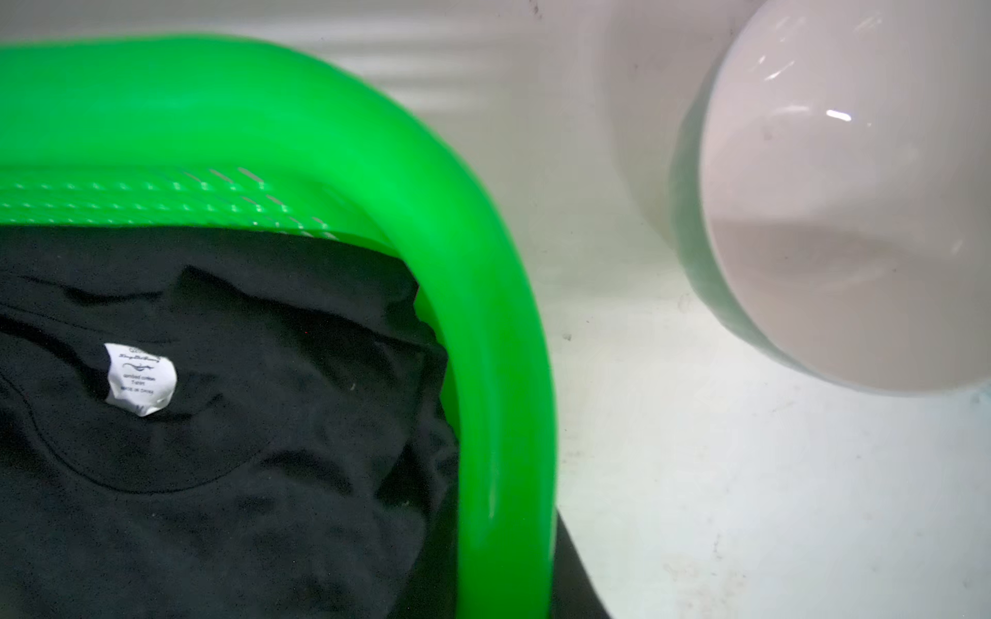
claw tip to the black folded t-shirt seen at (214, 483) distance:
120 mm
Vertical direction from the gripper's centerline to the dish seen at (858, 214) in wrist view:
Up
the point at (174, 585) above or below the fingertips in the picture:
Below
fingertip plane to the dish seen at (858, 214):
78 mm
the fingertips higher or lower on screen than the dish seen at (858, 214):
Lower
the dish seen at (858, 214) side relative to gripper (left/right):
Right
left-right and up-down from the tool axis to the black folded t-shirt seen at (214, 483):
112 mm to the left, then 31 mm down
